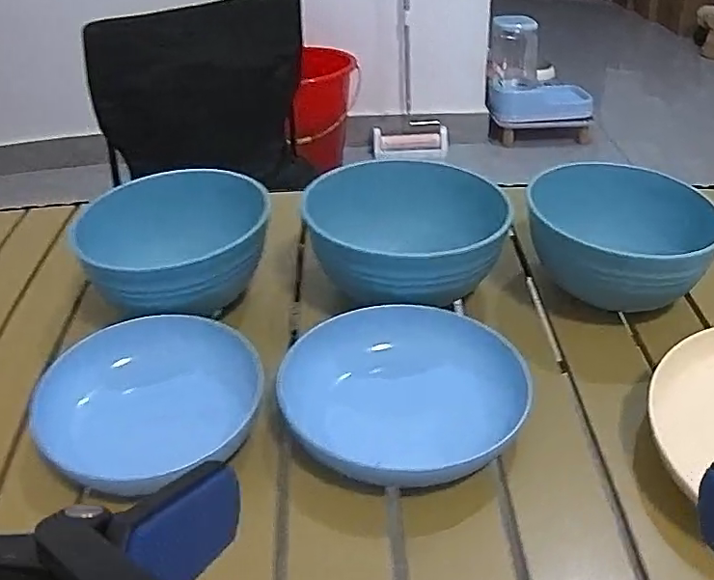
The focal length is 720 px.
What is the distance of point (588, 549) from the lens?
0.339m

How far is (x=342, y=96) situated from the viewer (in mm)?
1698

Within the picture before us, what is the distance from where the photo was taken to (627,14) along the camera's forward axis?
358.4 centimetres

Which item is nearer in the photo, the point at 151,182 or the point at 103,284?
the point at 103,284

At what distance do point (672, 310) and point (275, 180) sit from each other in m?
0.827

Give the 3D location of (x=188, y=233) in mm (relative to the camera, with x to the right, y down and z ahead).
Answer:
(-138, -46, 582)

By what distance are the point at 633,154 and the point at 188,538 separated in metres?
2.060

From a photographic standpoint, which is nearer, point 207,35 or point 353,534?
point 353,534

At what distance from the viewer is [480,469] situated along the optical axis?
15.52 inches

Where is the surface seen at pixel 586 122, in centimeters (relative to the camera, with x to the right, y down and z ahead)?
(65.0, -48.8, 197.9)

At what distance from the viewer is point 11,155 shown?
6.567 feet

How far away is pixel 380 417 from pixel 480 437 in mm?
60

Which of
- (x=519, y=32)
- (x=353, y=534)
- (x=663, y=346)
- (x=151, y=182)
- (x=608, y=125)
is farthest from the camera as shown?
(x=608, y=125)

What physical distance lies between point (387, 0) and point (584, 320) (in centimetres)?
150.3

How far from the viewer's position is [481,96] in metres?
1.935

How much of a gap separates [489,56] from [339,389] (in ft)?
5.677

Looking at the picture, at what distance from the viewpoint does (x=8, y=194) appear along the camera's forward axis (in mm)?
1930

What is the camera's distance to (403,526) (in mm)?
365

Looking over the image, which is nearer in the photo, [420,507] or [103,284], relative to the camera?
[420,507]

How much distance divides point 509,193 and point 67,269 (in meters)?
0.416

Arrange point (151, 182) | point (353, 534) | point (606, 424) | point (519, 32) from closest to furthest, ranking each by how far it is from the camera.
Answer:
point (353, 534) < point (606, 424) < point (151, 182) < point (519, 32)

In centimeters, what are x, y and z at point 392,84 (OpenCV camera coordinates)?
(8.6, -55.6, 191.4)

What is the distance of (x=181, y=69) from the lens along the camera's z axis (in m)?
1.077
